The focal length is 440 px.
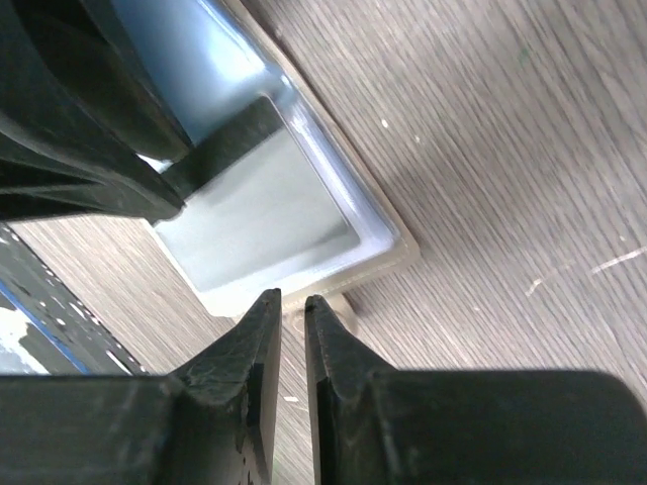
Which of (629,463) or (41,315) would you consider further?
(41,315)

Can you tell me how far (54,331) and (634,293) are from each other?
1.107 ft

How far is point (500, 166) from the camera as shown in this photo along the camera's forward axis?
5.45 inches

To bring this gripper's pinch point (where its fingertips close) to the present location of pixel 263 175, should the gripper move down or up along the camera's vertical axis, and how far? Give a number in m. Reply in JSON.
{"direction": "up", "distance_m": 0.044}

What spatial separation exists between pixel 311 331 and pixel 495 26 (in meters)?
0.095

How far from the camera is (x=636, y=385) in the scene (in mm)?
163

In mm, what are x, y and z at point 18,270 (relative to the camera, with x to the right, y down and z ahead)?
(-200, 18, 274)

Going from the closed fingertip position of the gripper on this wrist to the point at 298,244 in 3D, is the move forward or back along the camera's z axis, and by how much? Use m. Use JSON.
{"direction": "forward", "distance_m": 0.019}

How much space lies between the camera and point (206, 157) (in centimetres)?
15.9

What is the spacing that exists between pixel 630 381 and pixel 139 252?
8.67 inches

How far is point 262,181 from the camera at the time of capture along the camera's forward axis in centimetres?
15.8

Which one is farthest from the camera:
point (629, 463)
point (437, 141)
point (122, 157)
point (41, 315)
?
point (41, 315)

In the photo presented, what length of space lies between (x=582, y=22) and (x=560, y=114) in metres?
0.023

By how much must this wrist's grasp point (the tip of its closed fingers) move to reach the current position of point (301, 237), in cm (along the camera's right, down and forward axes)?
(0.3, -2.2, 1.7)

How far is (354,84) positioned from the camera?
5.52 inches

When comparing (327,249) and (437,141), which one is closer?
(437,141)

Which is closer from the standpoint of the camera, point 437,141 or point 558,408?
point 558,408

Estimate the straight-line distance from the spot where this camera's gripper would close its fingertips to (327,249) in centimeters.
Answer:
2.7

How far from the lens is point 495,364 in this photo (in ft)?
0.590

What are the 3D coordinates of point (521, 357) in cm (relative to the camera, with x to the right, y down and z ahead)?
(7.7, 4.5, 17.4)

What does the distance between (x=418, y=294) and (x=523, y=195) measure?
55mm

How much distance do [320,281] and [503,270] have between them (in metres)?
0.068

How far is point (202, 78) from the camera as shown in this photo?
5.81 inches

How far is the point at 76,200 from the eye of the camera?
0.456 feet

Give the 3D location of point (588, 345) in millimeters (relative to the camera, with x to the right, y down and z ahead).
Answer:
(95, 37, 161)

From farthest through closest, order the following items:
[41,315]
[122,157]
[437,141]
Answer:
1. [41,315]
2. [437,141]
3. [122,157]

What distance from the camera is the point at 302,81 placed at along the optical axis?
0.476 feet
